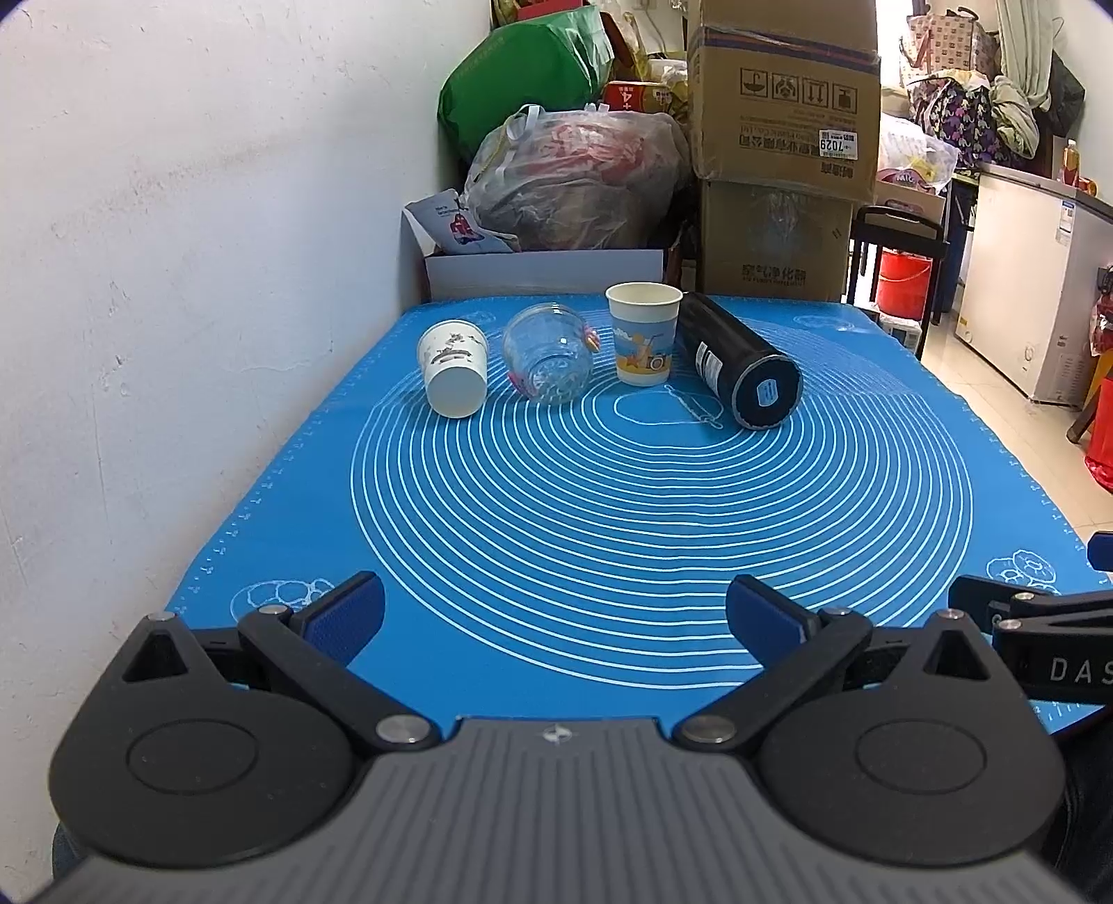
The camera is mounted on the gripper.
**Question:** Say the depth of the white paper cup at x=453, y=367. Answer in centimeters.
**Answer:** 41.2 cm, roughly.

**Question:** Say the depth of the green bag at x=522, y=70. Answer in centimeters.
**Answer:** 68.5 cm, roughly.

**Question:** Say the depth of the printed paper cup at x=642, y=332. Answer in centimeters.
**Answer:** 44.3 cm, roughly.

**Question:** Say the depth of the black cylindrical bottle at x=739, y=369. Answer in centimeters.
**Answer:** 37.8 cm, roughly.

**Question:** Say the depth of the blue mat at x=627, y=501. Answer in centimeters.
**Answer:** 34.0 cm, roughly.

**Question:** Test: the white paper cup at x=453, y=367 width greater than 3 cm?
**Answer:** yes

